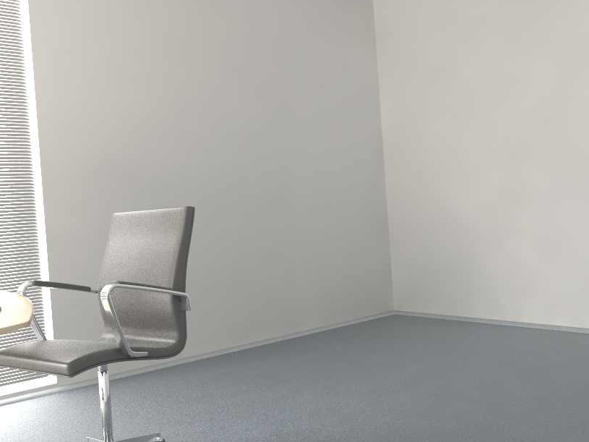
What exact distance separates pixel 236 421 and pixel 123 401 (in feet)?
2.74

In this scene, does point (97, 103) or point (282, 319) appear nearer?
point (97, 103)

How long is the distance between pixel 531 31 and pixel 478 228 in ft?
5.05

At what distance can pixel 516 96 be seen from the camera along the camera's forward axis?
15.9ft

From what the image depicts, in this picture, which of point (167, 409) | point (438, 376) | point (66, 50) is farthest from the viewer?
point (66, 50)

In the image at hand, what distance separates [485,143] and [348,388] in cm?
249

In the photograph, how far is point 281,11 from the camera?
17.0ft

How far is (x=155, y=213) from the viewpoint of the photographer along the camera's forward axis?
2.75 meters

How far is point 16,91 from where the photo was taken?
3894 mm

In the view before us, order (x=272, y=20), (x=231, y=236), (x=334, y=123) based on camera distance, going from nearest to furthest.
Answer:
(x=231, y=236), (x=272, y=20), (x=334, y=123)

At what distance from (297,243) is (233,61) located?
1510 millimetres

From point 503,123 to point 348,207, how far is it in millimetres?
1453

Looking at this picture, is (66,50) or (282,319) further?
(282,319)

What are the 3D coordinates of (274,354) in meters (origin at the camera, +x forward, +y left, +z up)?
(4.52, 0.14, -0.94)

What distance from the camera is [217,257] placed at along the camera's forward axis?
15.4 ft

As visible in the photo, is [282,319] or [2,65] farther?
[282,319]

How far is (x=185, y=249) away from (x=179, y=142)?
2050 mm

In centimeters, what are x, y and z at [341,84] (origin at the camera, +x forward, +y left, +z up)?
(558, -41, 119)

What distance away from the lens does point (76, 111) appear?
4.06 meters

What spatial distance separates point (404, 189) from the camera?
5729mm

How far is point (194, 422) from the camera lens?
10.3 feet

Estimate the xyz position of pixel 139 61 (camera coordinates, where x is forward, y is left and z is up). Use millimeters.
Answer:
(4350, 1053, 1083)

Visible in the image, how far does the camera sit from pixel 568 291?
4.62 meters
